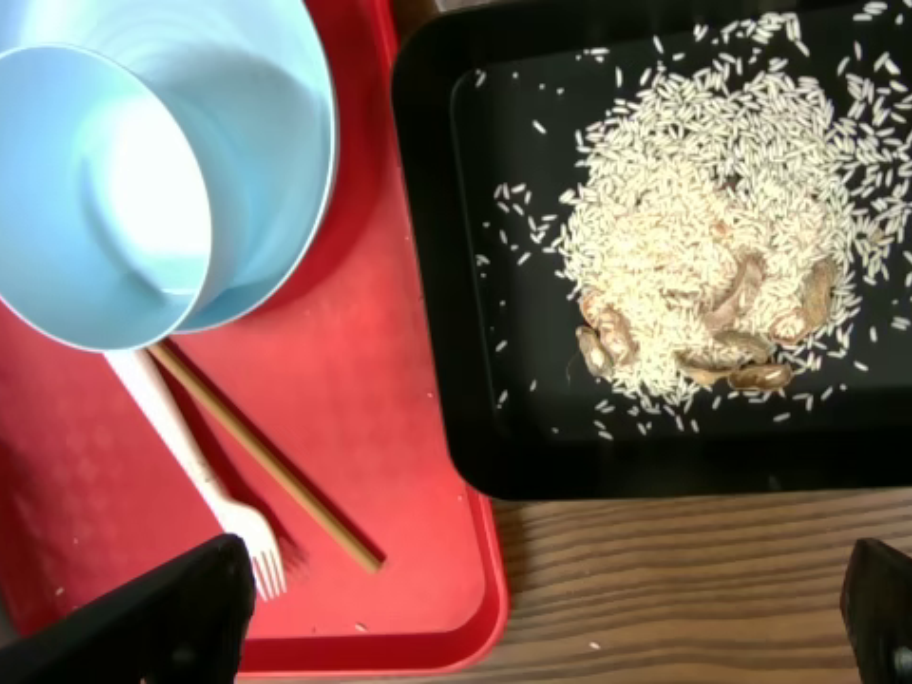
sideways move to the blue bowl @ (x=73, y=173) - Left by 22.2 cm
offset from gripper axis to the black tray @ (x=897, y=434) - Right by 14.6 cm, down by 7.2 cm
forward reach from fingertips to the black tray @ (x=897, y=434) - 14.7 cm
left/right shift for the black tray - Right by 14.6 cm
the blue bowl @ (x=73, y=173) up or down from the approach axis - Up
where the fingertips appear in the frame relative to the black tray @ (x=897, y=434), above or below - Below
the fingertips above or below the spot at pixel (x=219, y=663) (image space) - Above
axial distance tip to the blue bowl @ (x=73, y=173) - 21.7 cm
